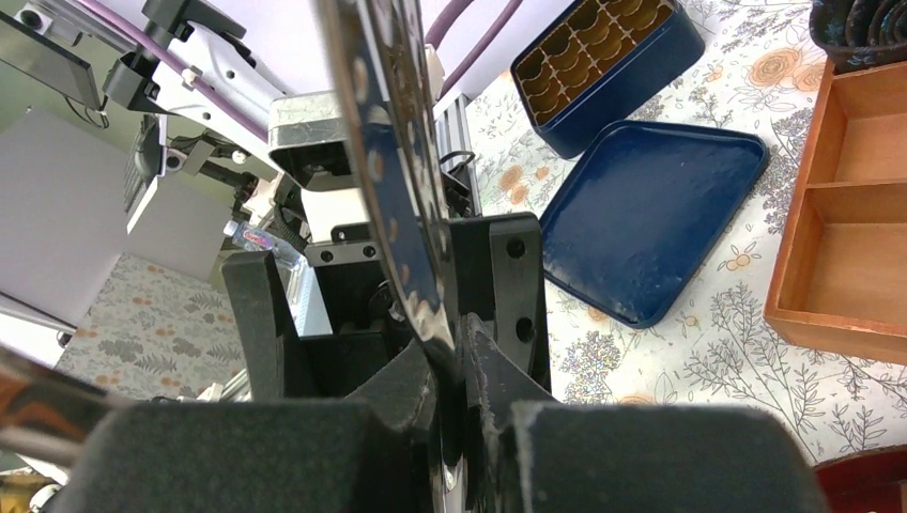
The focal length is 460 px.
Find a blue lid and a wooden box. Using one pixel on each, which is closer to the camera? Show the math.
Blue lid: pixel (659, 182), depth ≈ 42.9 cm
Wooden box: pixel (835, 304), depth ≈ 28.4 cm
Depths: 28.4 < 42.9
Closer: wooden box
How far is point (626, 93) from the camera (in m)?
0.482
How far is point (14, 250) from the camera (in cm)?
182.8
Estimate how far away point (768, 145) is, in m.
0.367
